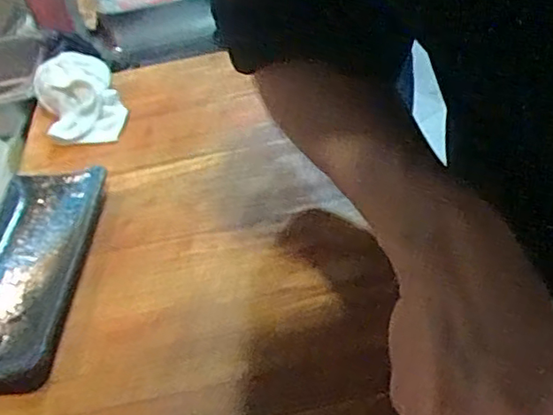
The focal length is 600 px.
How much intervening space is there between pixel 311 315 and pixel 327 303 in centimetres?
1.4

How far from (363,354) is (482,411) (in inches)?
5.64

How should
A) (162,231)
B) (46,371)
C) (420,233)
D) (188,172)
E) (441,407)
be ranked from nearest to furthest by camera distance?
1. (441,407)
2. (420,233)
3. (46,371)
4. (162,231)
5. (188,172)

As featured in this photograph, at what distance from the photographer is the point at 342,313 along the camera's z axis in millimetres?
396

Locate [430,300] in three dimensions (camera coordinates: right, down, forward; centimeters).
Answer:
(6.8, 4.1, 26.8)

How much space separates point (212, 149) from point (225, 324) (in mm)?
210

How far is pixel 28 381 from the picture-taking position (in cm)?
38.3

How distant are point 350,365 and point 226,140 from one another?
10.93 inches

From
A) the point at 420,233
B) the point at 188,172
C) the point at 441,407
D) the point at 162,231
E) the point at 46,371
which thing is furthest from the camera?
the point at 188,172

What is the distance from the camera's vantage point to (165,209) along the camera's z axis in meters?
0.511

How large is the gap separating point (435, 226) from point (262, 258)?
189mm

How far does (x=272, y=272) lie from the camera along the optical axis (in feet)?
1.432

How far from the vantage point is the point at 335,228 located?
0.466 m

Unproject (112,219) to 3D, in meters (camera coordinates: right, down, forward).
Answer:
(-0.135, 0.010, 0.498)

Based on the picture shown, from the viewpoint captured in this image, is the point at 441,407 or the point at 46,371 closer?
the point at 441,407

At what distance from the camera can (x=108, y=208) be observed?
50.8 cm

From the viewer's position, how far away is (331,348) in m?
0.379

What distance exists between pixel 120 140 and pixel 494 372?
0.440 m

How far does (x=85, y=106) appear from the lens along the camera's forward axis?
588mm

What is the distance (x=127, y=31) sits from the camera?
0.788 meters

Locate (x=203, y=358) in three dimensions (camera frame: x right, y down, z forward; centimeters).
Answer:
(-4.7, 9.6, 38.4)

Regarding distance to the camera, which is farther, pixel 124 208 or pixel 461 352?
pixel 124 208
